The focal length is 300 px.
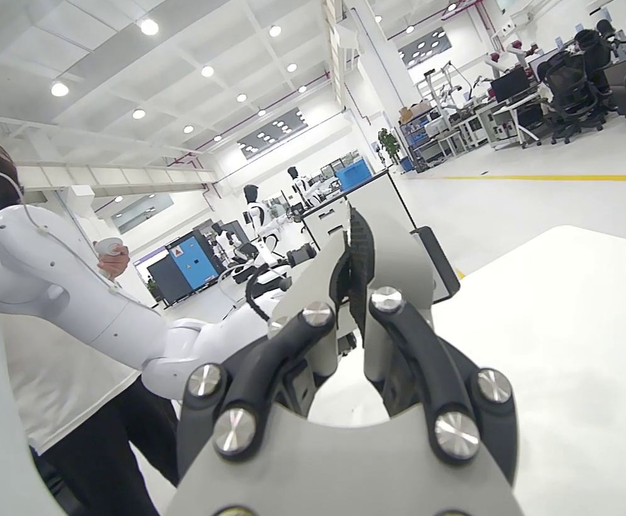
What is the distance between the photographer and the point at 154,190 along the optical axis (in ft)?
20.380

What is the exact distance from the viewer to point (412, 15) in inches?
210.81

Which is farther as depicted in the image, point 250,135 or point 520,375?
point 250,135

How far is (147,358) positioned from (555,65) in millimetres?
4796

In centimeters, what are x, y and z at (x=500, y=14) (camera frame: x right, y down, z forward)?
(367.2, -476.5, 495.6)

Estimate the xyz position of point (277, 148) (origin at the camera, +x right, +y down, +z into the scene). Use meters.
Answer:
(-0.691, -2.338, 6.239)

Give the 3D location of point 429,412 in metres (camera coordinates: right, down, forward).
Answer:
(0.025, 0.033, 0.064)

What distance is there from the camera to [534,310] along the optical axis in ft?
1.431

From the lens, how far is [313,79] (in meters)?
6.037

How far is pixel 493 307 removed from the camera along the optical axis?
0.499 meters

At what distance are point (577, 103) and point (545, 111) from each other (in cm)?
55.3

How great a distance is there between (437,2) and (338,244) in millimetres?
7587

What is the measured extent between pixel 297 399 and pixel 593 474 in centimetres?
31.8

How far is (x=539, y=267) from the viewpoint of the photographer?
1.680 feet

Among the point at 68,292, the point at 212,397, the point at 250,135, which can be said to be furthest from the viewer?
the point at 250,135

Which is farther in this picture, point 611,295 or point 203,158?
point 203,158

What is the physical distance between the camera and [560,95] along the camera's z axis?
10.312 ft

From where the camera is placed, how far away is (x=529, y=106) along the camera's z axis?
371.5 cm

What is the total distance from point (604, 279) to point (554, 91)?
4306 millimetres

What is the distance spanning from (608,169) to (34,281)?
3.384 metres

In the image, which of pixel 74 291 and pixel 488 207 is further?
pixel 488 207

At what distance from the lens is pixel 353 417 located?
48.0cm

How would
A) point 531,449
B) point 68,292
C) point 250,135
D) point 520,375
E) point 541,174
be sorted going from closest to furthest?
point 531,449 < point 520,375 < point 68,292 < point 541,174 < point 250,135
